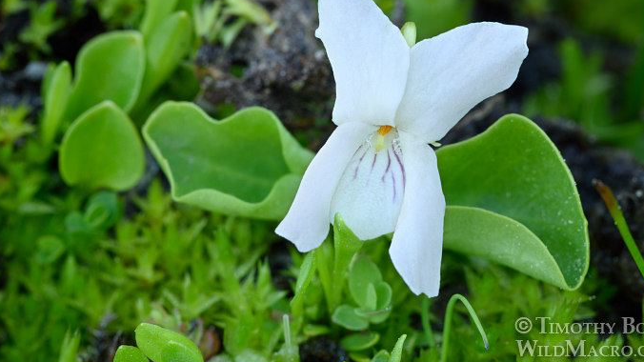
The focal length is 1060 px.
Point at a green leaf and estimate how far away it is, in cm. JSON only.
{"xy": [514, 202], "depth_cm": 6.6}
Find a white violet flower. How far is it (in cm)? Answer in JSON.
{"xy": [392, 127], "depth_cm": 6.2}
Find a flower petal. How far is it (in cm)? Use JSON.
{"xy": [419, 220], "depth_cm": 5.8}
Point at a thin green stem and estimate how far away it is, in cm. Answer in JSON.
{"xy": [642, 267], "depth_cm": 6.0}
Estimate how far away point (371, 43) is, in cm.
5.9
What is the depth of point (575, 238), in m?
0.062
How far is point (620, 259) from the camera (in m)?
0.069
